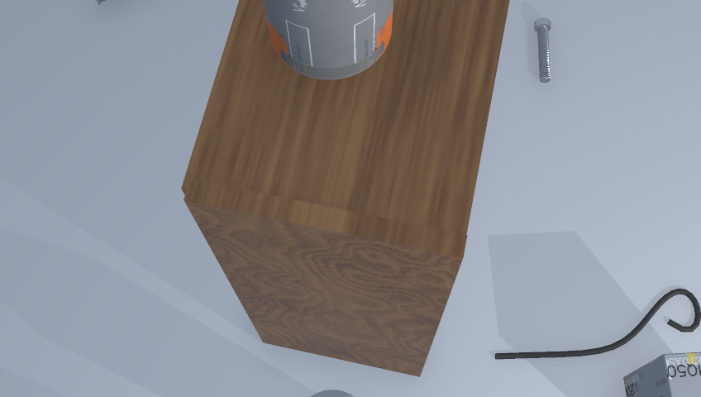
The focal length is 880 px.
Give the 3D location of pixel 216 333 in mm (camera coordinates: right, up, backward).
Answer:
(-134, -136, -884)

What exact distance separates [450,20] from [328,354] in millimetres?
425

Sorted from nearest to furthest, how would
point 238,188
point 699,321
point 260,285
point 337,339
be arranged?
point 238,188 < point 260,285 < point 337,339 < point 699,321

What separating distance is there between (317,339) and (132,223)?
0.258 metres

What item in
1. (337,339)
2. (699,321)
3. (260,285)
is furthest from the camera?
(699,321)

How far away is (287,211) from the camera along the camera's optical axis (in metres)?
0.492

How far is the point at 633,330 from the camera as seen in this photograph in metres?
0.873

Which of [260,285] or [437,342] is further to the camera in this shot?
[437,342]

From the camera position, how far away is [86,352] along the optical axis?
0.879 metres

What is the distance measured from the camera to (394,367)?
33.36 inches

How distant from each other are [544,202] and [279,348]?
31.5 centimetres

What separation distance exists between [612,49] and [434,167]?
569 mm

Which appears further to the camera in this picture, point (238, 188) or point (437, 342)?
point (437, 342)

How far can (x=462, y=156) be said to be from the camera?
0.502 m

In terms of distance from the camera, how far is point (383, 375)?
0.867m

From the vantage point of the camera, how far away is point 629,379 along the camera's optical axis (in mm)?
842

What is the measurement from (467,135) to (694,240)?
1.648 feet

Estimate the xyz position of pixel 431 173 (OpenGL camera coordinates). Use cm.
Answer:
(4.6, 1.4, -49.9)

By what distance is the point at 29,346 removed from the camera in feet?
2.895

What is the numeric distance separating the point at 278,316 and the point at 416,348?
0.119 meters

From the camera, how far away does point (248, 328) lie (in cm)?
88.5

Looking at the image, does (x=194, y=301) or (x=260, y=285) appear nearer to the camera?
(x=260, y=285)

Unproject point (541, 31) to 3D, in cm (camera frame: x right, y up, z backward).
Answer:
(21.4, 18.7, -98.3)
